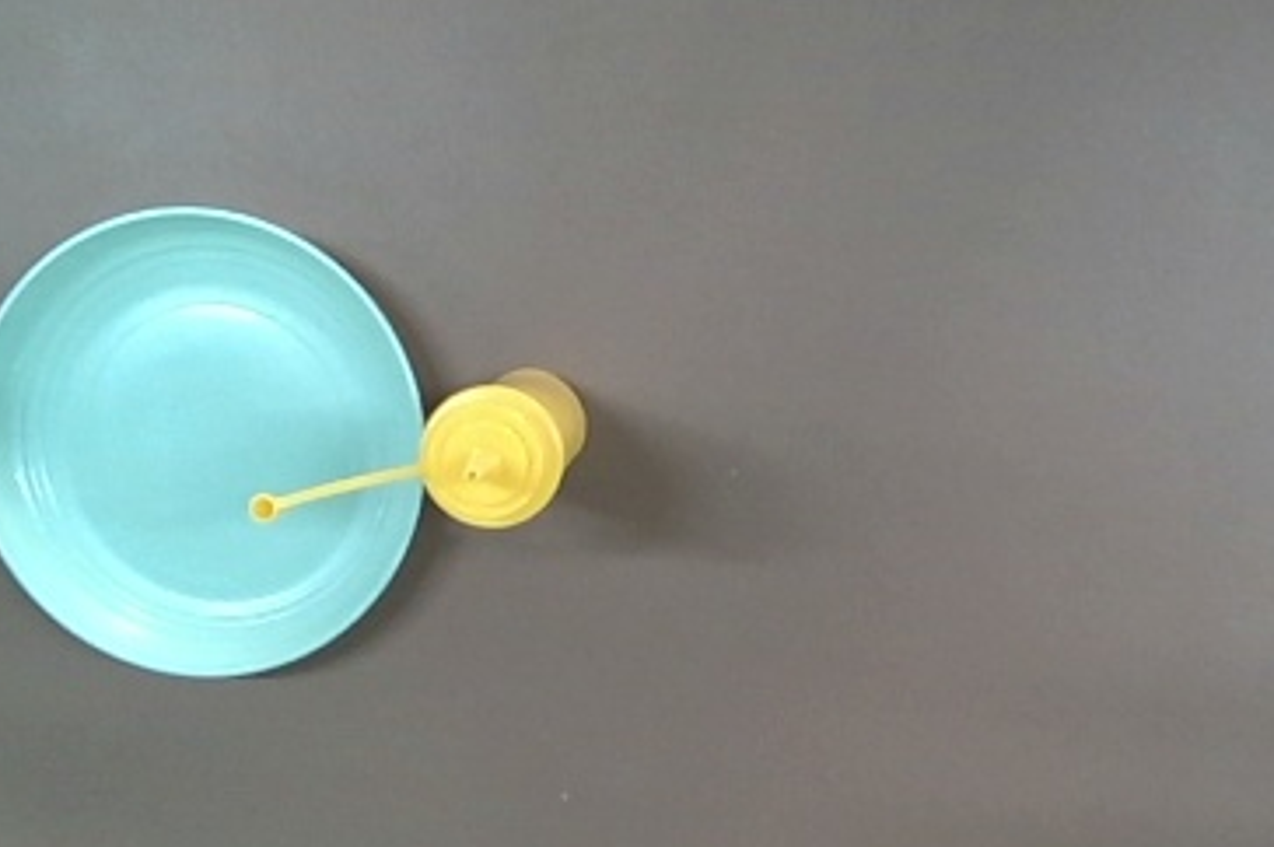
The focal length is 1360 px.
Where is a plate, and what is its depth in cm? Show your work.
Pixel: (187, 362)
Opposite edges: (194, 208), (194, 673)
Apparent span = 673 − 208 = 465 px
True span ≈ 19.8 cm
Depth = focal length × true span / apparent span = 1360 × 19.8 / 465 = 57.9 cm
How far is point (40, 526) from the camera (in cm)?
58.9
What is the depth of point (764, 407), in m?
0.582
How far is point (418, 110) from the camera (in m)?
0.571
